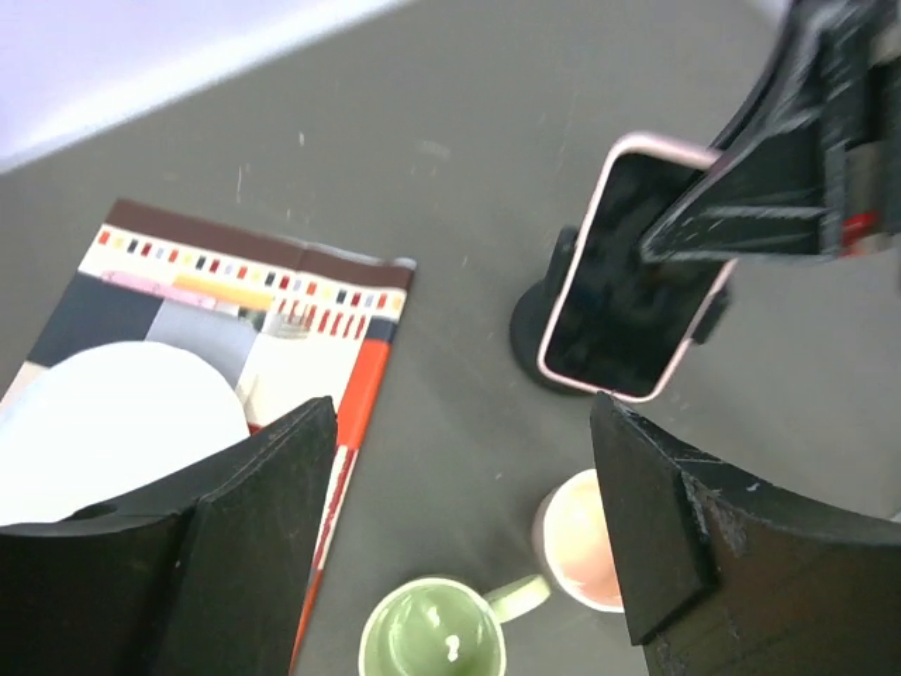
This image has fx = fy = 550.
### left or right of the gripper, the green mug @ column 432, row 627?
left

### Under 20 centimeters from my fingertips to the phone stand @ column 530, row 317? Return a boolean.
False

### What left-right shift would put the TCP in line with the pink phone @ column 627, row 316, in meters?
right 0.090

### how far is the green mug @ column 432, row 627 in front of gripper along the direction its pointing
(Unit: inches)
0.6

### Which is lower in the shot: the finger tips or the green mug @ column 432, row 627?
The green mug @ column 432, row 627

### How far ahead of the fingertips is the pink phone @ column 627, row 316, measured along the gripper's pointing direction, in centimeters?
12.2

